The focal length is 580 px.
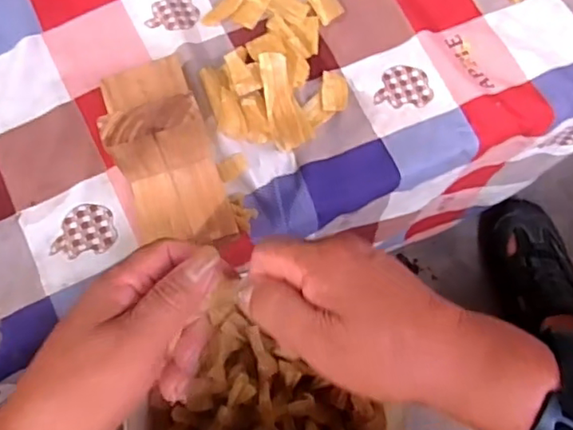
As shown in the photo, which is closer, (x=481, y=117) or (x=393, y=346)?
(x=393, y=346)

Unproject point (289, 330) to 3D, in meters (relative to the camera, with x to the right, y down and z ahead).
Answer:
(0.001, 0.055, 0.292)

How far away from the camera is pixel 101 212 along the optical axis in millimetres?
459

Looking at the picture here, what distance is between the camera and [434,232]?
0.804 m

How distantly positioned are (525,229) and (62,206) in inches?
23.28

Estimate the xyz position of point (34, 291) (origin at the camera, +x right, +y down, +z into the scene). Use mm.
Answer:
(-189, 56, 442)

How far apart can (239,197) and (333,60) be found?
149mm

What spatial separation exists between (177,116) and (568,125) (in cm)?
38.2

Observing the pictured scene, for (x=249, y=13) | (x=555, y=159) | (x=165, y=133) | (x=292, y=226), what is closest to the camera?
(x=165, y=133)

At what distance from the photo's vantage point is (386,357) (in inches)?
11.04

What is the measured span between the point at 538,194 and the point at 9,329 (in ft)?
2.336

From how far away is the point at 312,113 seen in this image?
0.481 meters

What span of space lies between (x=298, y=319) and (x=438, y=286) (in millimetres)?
571

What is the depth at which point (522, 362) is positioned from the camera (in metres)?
0.283

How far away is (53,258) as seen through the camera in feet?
1.470

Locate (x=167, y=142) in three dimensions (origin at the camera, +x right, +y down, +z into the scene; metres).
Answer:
(-0.080, -0.050, 0.389)

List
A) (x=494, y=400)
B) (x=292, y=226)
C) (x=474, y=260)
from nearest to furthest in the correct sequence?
(x=494, y=400)
(x=292, y=226)
(x=474, y=260)

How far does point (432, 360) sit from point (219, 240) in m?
0.197

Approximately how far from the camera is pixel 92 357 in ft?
0.937

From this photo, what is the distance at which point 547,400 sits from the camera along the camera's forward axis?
275 mm

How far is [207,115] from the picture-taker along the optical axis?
47.1 centimetres

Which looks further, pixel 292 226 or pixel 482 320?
pixel 292 226

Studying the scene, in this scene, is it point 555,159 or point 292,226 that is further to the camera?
point 555,159
